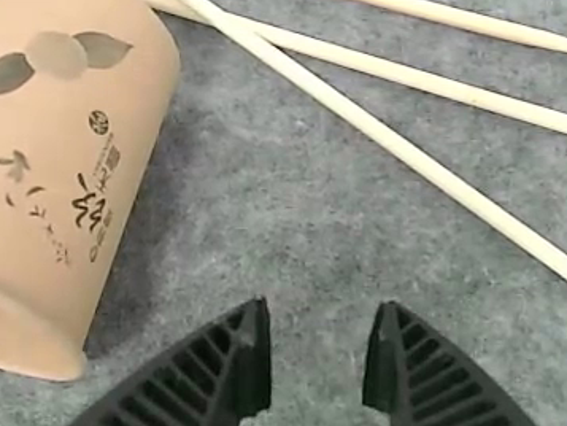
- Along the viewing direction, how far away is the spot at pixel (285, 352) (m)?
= 0.191
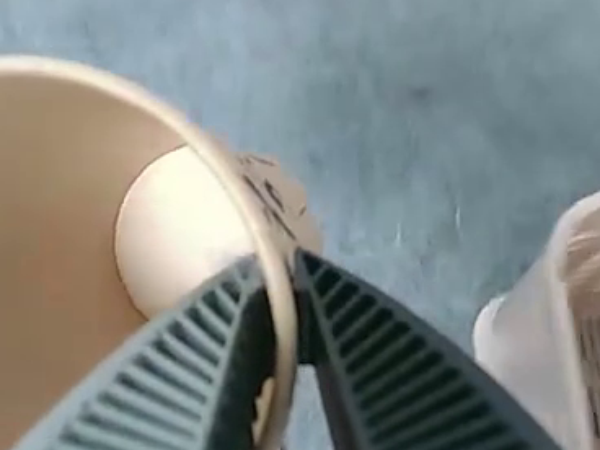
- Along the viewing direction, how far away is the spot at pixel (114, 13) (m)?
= 0.369
